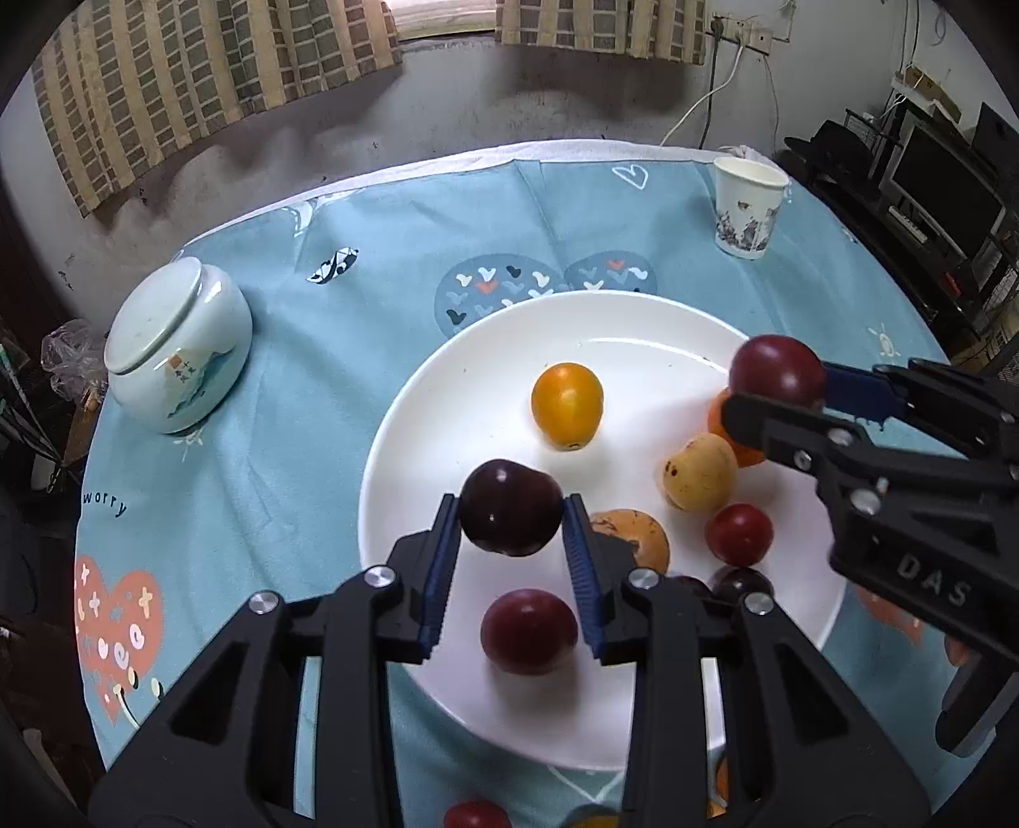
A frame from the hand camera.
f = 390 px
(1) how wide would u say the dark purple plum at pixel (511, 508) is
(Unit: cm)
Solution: 2.9 cm
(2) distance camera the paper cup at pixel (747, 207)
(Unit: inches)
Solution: 10.0 in
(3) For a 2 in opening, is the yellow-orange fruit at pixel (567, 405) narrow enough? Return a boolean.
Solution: true
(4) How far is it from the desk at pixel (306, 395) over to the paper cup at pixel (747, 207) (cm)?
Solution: 36.7 cm
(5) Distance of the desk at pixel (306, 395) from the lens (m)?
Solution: 0.229 m
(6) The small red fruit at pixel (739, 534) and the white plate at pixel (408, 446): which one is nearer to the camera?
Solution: the small red fruit
